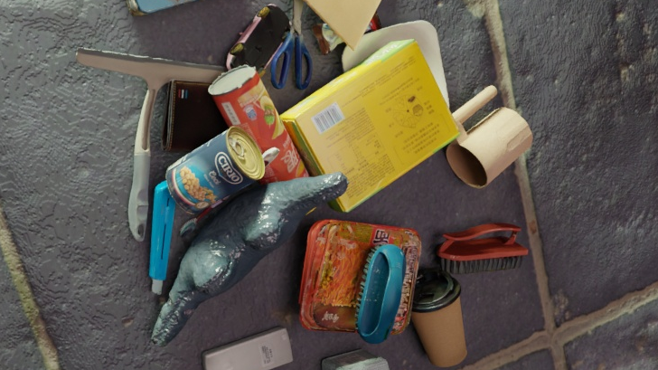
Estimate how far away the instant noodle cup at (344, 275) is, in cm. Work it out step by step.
Edges: (301, 276), (417, 276)
Physical span across the line of sight ≈ 17.0 cm
Apparent span = 417 - 301 = 116 px
Focal length ≈ 830 px
Depth = focal length · physical span / apparent span = 830 · 17.0 / 116 = 121.6 cm
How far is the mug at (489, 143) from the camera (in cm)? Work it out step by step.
Edges: (452, 171), (518, 112)
Physical span across the line of sight ≈ 13.4 cm
Apparent span = √((518 - 452)² + (171 - 112)²) = 89 px
Depth = focal length · physical span / apparent span = 830 · 13.4 / 89 = 125.0 cm
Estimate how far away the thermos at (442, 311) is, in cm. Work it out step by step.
Edges: (432, 267), (442, 367)
Physical span across the line of sight ≈ 15.7 cm
Apparent span = √((442 - 432)² + (367 - 267)²) = 100 px
Depth = focal length · physical span / apparent span = 830 · 15.7 / 100 = 130.3 cm
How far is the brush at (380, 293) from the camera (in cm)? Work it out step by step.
Edges: (388, 244), (373, 343)
Physical span across the line of sight ≈ 14.1 cm
Apparent span = √((388 - 373)² + (343 - 244)²) = 100 px
Depth = focal length · physical span / apparent span = 830 · 14.1 / 100 = 117.0 cm
